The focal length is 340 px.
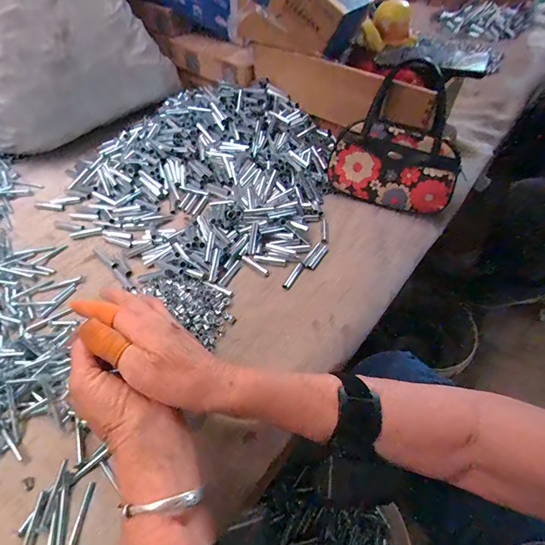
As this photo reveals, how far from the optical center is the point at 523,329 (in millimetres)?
1012

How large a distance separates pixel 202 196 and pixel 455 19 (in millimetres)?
983

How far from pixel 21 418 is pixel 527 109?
3.488 feet

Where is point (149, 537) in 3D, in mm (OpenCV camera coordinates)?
(-80, 173, 224)

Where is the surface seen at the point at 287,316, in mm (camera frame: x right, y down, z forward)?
(19, 55, 431)

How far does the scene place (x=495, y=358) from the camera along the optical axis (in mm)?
1052

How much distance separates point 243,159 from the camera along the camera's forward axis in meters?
0.569

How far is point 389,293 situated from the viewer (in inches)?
18.09

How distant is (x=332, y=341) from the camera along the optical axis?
40.8 centimetres

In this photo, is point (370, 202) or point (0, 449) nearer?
point (0, 449)

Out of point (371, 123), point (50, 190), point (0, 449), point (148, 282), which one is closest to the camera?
point (0, 449)

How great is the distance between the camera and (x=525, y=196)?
66.1 cm

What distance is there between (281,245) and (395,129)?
0.762 ft

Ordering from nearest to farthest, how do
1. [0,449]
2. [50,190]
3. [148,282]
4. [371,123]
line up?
1. [0,449]
2. [148,282]
3. [371,123]
4. [50,190]

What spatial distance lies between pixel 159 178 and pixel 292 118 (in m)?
0.250

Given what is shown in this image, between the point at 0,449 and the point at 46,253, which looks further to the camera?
the point at 46,253

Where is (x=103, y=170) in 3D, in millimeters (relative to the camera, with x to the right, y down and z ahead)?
(-275, -165, 557)

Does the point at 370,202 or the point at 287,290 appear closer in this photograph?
the point at 287,290

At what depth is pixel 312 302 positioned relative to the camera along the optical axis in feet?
1.444

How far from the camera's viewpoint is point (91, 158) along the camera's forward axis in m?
0.609

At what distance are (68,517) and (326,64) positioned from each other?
2.167ft

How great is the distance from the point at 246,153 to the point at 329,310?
1.008 feet

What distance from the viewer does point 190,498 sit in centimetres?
24.3
